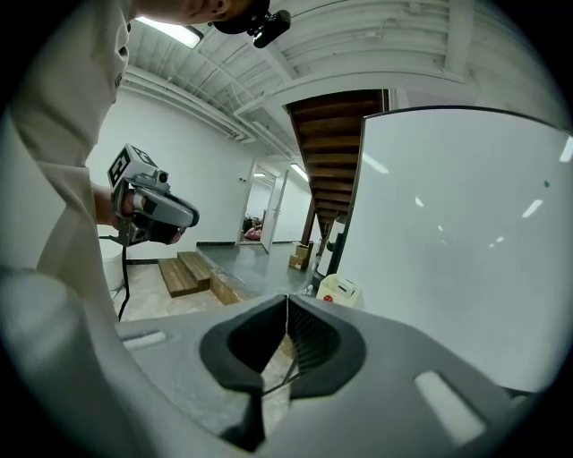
**Question:** For this image, determine the depth of the box seen at (341,291). Measure in centimetres.
**Answer:** 38.8

**Question:** What's the depth of the surface at (347,292) in this frame? Measure in centimetres.
**Answer:** 37.6

**Question:** is the camera less than 100 cm away from the surface at (351,219)
Answer yes or no.
**Answer:** Yes.

**Question:** The surface at (351,219) is how far from the box seen at (341,291)? Measure in centimetres.
**Answer:** 27.4

**Question:** For this image, is the camera closer to the surface at (372,126) or not, when compared with the surface at (205,218)? Answer yes or no.
**Answer:** Yes.

**Question:** distance the surface at (335,148) and the surface at (222,290)
Measure in centimetres.
**Answer:** 251.9

